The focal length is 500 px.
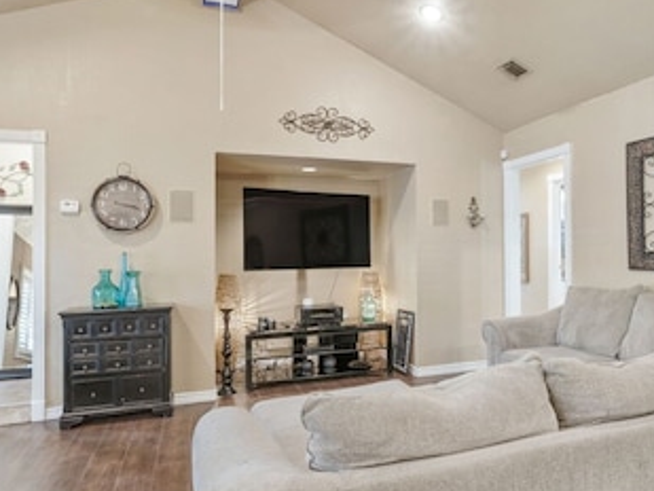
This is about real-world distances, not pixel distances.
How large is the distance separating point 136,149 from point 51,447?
226 cm

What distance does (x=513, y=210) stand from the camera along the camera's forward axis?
5.09m

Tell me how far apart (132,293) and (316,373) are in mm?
1896

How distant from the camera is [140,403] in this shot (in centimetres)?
397

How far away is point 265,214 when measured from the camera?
199 inches

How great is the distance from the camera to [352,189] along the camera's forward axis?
5.73m

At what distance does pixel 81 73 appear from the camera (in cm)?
418

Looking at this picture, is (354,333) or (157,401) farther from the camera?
(354,333)

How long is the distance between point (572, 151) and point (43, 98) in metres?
4.32

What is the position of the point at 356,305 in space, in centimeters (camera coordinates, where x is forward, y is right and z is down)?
(563, 38, 68)

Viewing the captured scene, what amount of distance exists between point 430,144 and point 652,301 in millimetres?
2514

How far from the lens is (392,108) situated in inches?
192

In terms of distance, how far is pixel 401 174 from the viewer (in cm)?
525

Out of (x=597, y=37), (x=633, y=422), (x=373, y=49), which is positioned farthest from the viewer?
(x=373, y=49)

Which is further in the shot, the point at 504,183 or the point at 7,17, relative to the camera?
the point at 504,183

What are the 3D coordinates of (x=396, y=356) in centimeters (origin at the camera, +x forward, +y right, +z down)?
(519, 77, 117)

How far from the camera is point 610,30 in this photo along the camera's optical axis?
3.24m

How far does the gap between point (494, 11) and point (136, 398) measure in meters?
3.90

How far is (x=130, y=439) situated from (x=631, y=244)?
12.9 feet

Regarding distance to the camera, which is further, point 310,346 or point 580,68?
point 310,346

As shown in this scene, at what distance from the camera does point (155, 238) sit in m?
4.30

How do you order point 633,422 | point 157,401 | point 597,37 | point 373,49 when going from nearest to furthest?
point 633,422, point 597,37, point 157,401, point 373,49

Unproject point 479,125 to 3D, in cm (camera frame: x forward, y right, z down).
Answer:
(513, 162, -124)
